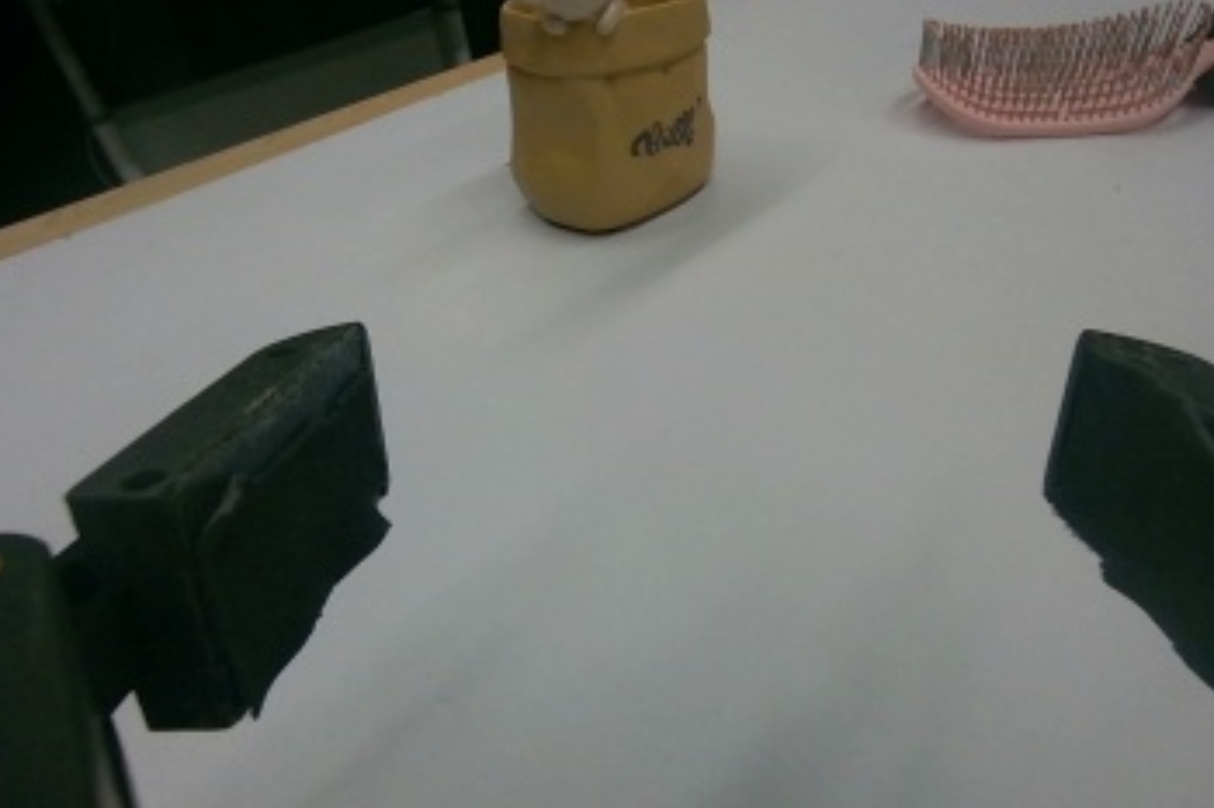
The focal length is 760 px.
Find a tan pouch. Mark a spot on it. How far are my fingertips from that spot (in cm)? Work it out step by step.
Where the fingertips would meet: pixel (729, 405), depth ~ 11.2 cm
Tan pouch: pixel (608, 91), depth ~ 26.2 cm
Forward = object depth - fingertip depth = 26.2 - 11.2 = 15.0 cm
Right of the fingertips ~ -2.9 cm
Down from the fingertips ~ -10.7 cm
Straight-line distance = sqrt(forward**2 + right**2 + down**2) = sqrt(15.0**2 + (-2.9)**2 + (-10.7)**2) = 18.7 cm
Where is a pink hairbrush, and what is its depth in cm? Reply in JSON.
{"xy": [1087, 78], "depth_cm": 33.3}
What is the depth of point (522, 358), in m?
0.239
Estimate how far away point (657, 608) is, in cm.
16.5
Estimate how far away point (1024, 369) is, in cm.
21.6
